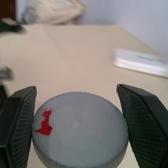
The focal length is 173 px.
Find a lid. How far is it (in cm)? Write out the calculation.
Location: (79, 133)
Opposite edges: (32, 135), (128, 135)
Span in pixels = 128 - 32 = 96 px
Real span ~ 4.5 cm
Depth = focal length * real span / span in pixels = 173 * 4.5 / 96 = 8.1 cm
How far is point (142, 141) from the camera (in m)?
0.072
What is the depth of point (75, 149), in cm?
7.3
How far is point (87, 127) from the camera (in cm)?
8.2
